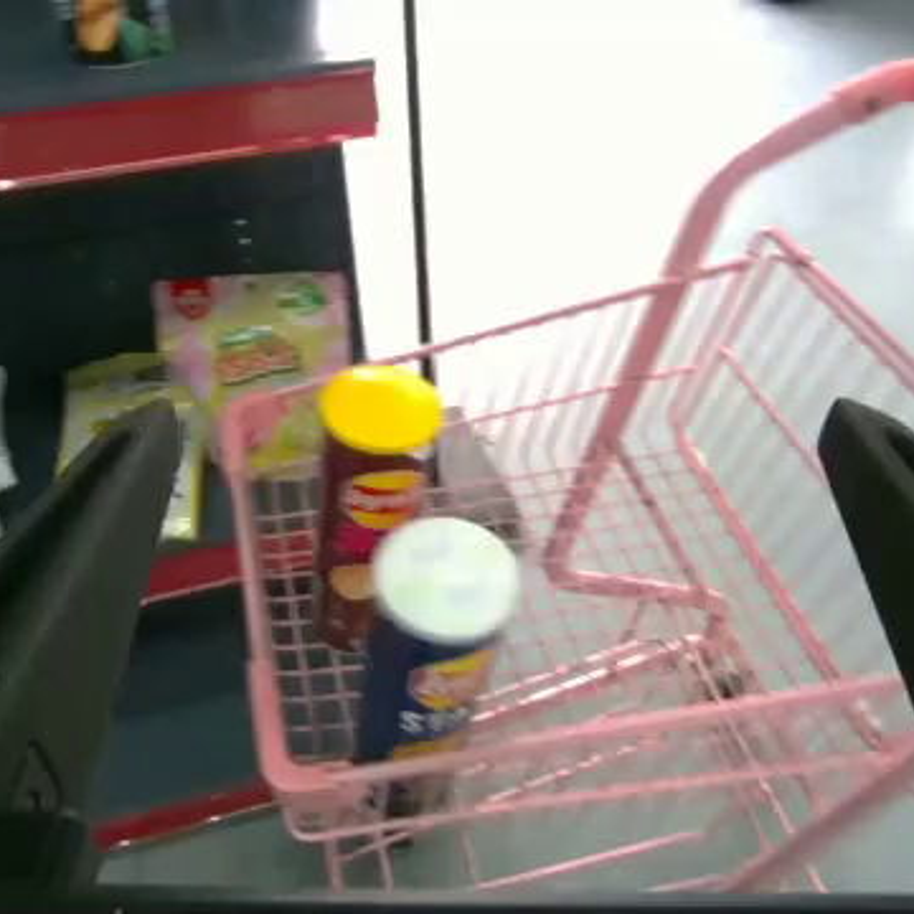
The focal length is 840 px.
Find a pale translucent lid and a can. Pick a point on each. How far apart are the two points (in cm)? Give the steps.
Pale translucent lid: pixel (443, 562), depth ~ 37.5 cm
Can: pixel (379, 402), depth ~ 45.0 cm
Difference in the image plane ~ 8.4 cm
Depth difference = 45.0 - 37.5 = 7.5 cm
Distance = sqrt(difference in the image plane**2 + depth difference**2) = sqrt(8.4**2 + 7.5**2) = 11.3 cm
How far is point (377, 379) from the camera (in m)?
0.456
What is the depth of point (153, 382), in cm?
88.7
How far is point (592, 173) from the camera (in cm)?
229.3
